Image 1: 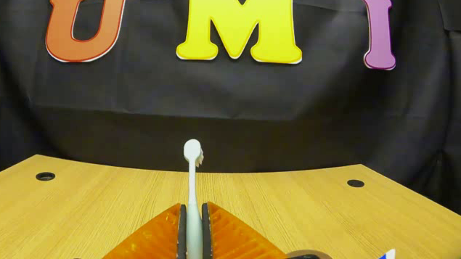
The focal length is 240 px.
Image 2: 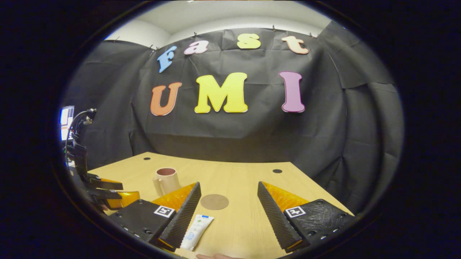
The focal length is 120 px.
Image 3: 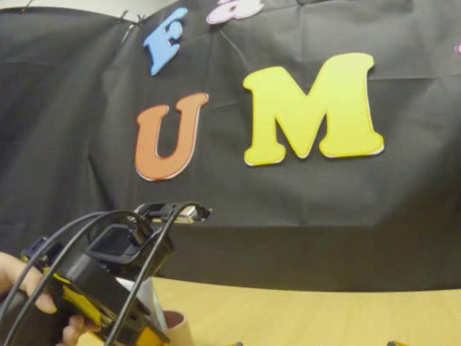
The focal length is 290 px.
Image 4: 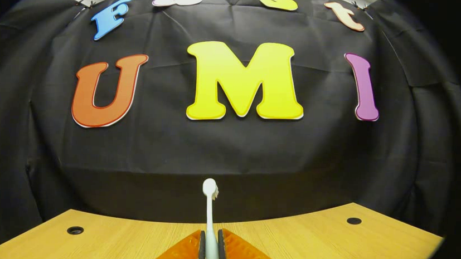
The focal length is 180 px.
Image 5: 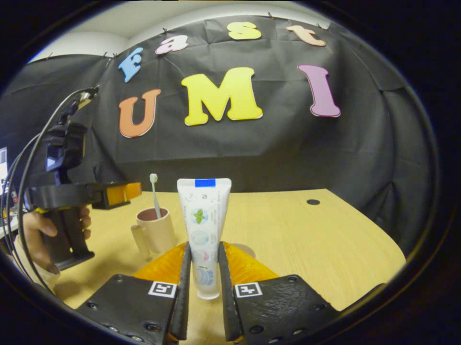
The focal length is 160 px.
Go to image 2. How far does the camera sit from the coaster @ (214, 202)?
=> Its depth is about 32.4 cm.
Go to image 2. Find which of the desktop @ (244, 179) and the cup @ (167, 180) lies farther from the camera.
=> I think the desktop.
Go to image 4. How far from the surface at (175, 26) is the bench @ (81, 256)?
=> About 84.0 cm.
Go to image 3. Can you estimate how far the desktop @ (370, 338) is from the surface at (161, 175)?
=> Estimated: 78.6 cm.
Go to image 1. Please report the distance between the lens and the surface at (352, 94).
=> 63.9 cm, roughly.
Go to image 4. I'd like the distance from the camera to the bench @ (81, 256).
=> 17.0 cm or so.
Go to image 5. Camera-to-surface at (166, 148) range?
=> 68.8 cm.
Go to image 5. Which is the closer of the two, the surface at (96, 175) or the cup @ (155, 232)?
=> The nearer one is the cup @ (155, 232).
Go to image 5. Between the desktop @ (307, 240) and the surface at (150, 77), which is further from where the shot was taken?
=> It would be the surface at (150, 77).
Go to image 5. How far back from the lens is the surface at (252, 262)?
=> About 9.6 cm.
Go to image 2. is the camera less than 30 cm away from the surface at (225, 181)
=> no
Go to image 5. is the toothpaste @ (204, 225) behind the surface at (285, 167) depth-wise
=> no
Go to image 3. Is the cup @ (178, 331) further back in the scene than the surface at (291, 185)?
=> no
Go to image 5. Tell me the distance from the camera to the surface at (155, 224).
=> Roughly 26.0 cm.
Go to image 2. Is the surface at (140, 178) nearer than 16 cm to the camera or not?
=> no
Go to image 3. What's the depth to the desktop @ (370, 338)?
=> Looks like 33.7 cm.
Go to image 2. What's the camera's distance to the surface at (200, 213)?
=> It's roughly 26.0 cm from the lens.
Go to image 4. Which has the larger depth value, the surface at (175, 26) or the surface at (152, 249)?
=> The surface at (175, 26), I'd say.
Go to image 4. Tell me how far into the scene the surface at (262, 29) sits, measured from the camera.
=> I'd estimate 60.0 cm.
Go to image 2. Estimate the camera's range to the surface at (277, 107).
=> 63.1 cm or so.
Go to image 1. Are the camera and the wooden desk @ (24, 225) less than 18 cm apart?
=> no
